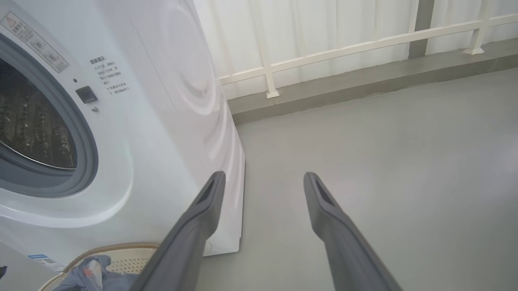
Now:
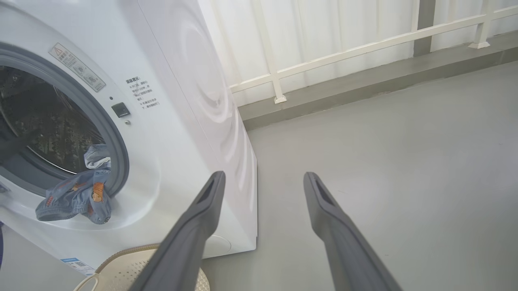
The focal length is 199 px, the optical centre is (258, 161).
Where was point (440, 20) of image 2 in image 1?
[438, 23]
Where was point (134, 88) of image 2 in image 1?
[100, 70]
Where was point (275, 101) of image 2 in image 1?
[267, 95]
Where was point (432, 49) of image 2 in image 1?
[427, 52]
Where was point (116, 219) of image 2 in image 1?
[86, 216]
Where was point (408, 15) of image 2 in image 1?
[406, 15]
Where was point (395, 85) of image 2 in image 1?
[389, 86]
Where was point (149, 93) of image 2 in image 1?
[117, 76]
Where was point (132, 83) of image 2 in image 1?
[97, 64]
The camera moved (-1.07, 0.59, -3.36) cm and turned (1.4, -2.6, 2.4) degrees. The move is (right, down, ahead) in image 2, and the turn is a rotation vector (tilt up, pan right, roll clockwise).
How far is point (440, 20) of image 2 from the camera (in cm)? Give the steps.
Same point in image 1: (438, 23)
Lens distortion: too large to triangulate
Depth by eye ≈ 98.5 cm
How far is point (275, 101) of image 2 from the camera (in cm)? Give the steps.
Same point in image 1: (267, 95)
Lens distortion: small
Corrected for the turn = (267, 95) rotated by (-1.4, 2.6, -2.4) degrees = (273, 100)
Parallax in x = 273 - 275 = -2 px, too small to triangulate
Depth by eye ≈ 123.1 cm
